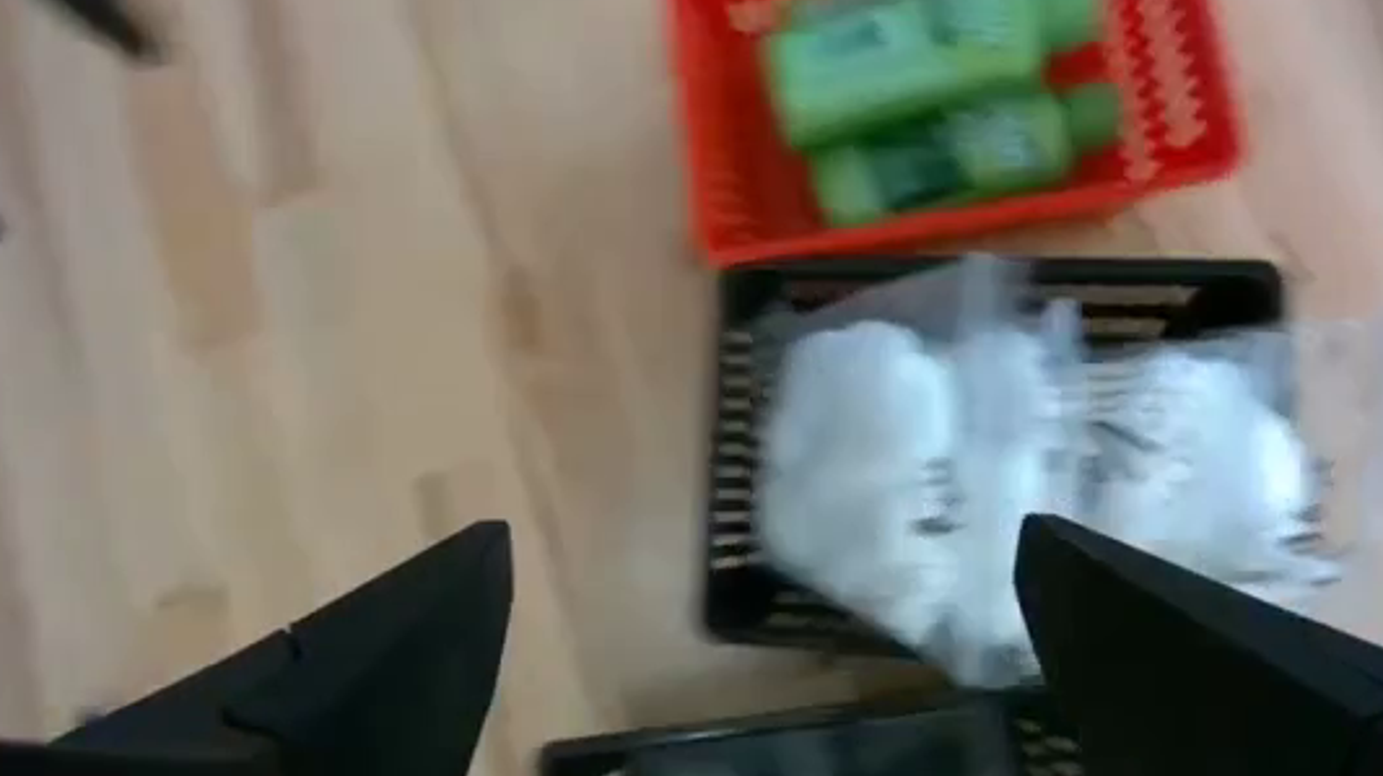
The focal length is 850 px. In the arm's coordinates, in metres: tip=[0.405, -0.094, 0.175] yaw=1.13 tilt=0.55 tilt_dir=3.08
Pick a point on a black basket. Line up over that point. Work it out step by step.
Black basket: pixel (1155, 299)
Spot straight below the gripper: (846, 556)
Error right in the image ≈ 0.084 m
Error up in the image ≈ 0.070 m
Image right, in the arm's axes = (cos(yaw), sin(yaw)) = (cos(1.13), sin(1.13)) = (0.427, 0.904)
Image up, in the arm's axes = (-sin(yaw), cos(yaw)) = (-0.904, 0.427)
Move = error right * image right + error up * image up = 0.084 * (0.427, 0.904) + 0.070 * (-0.904, 0.427) = (-0.027, 0.106) m
New position = tip + move = (0.405, -0.094) + (-0.027, 0.106) = (0.378, 0.012) m
Distance to move = sqrt((-0.027)^2 + 0.106^2) = 0.109 m
Lined up before moving (within 0.02 m)? 0.109 >= 0.02, so no
